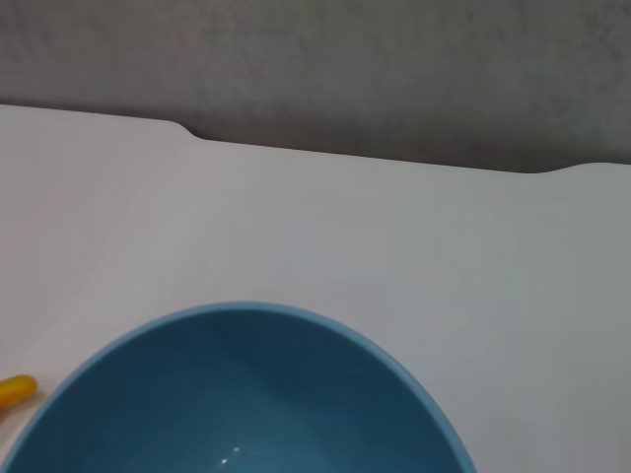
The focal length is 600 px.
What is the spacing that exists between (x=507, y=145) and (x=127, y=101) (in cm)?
38.4

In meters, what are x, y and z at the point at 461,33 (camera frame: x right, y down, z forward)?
(0.104, -0.153, 0.447)

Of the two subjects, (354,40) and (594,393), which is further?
(354,40)

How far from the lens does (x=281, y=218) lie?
0.484 metres

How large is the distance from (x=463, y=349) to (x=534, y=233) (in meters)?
0.117

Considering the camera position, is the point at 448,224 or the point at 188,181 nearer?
the point at 448,224

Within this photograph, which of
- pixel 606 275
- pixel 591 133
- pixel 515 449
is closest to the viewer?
pixel 515 449

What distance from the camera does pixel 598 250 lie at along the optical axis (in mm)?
409

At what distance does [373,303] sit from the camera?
0.404 metres

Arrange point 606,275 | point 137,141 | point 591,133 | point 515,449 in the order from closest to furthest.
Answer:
point 515,449 → point 606,275 → point 591,133 → point 137,141

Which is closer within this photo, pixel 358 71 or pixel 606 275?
pixel 606 275

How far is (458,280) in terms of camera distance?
0.407m

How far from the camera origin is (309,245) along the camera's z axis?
1.490 feet

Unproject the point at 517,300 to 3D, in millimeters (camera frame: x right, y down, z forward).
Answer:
(126, 40, 388)

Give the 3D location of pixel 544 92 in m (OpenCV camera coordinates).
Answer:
(0.170, -0.112, 0.461)

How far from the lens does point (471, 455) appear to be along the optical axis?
1.036 feet

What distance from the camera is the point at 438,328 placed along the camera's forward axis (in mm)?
380

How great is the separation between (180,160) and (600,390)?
1.326 feet

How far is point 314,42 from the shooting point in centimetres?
49.7

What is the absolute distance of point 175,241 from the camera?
0.480 meters

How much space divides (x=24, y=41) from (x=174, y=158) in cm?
20.3

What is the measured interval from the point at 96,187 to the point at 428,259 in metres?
0.316
